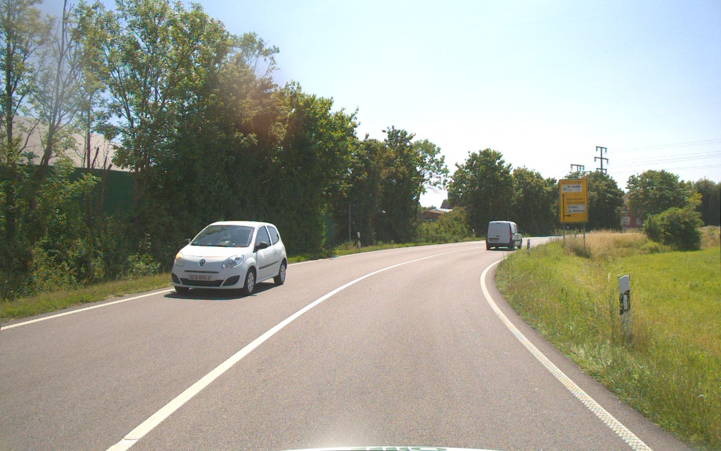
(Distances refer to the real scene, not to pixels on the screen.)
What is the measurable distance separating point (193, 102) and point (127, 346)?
16132mm

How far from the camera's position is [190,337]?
26.2 ft

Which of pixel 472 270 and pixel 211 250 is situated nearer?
pixel 211 250

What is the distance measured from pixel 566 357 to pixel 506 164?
190 ft

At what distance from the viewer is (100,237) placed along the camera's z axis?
15910mm

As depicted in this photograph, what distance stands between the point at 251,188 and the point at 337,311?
48.5 feet

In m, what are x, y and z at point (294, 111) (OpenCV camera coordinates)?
(-3.32, -4.89, 28.13)

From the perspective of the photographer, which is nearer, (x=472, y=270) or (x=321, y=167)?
(x=472, y=270)

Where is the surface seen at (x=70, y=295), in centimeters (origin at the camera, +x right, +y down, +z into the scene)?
(-549, 129, 1126)

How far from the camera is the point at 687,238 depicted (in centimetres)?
6476

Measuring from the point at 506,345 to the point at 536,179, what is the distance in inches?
2613

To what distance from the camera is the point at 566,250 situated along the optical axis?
122 feet

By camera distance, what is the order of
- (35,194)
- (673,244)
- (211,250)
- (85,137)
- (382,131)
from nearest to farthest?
(211,250) < (35,194) < (85,137) < (382,131) < (673,244)

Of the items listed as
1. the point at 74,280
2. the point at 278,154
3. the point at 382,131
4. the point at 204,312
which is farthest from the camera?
the point at 382,131

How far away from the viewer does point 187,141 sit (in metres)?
19.9

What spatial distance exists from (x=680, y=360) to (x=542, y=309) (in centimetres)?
372

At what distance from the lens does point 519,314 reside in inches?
427

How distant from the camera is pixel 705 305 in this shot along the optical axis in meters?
18.4

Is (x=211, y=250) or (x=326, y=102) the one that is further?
(x=326, y=102)

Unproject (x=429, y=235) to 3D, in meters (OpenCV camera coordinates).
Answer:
(5.24, 1.05, 50.44)

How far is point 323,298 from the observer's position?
488 inches

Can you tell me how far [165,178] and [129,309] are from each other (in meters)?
9.95

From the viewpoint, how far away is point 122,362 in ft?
21.5
